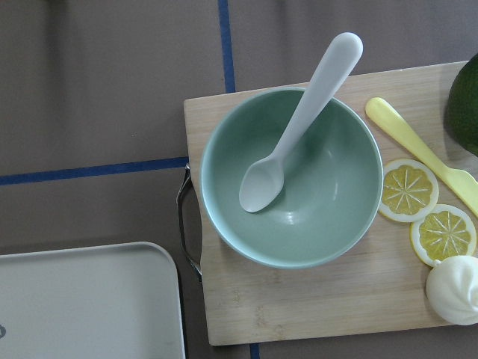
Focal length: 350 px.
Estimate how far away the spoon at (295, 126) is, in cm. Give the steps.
Physical size ≈ 16.1 cm
Opposite edges: (246, 210), (351, 33)
Apparent size = √((351 − 246)² + (210 − 33)²) = 206 px
Distance from the camera = focal length × physical size ÷ apparent size = 350 × 16.1 ÷ 206 = 27.4 cm
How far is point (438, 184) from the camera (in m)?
0.32
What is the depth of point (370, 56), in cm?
34.5
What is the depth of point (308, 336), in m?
0.32
